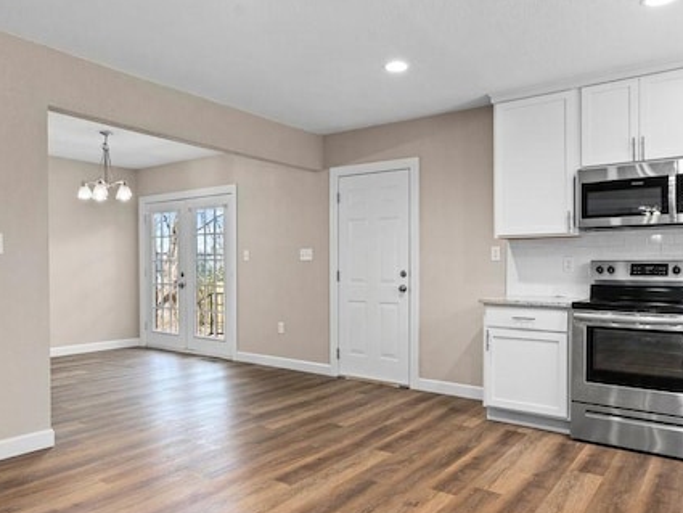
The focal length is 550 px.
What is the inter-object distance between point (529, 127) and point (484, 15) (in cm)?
133

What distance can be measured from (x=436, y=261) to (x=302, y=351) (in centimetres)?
188

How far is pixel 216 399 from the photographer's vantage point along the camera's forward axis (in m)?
4.65

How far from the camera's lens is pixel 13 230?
3.25m

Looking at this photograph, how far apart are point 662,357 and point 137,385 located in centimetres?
438

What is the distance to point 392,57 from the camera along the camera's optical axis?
11.9 ft

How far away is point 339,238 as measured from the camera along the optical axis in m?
5.67

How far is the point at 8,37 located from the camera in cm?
323

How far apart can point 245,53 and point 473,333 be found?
2908 mm

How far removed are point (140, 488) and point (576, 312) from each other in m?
2.87

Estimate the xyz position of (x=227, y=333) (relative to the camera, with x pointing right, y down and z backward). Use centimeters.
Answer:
(-142, 96, -679)

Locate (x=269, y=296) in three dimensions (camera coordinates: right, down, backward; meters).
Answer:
(-0.83, 0.47, -6.32)

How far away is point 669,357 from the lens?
3.39 meters

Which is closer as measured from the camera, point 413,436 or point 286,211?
point 413,436

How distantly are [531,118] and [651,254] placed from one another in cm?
130

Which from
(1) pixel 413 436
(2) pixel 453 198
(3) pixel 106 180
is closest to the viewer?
(1) pixel 413 436

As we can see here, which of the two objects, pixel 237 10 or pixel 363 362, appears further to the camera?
pixel 363 362

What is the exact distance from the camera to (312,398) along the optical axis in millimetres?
4738

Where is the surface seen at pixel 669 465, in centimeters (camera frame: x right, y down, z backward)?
(191, 122, -321)

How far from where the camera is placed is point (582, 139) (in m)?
3.95

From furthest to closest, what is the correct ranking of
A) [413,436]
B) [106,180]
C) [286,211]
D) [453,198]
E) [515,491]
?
[106,180] > [286,211] > [453,198] > [413,436] > [515,491]

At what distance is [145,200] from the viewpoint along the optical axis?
7923 millimetres
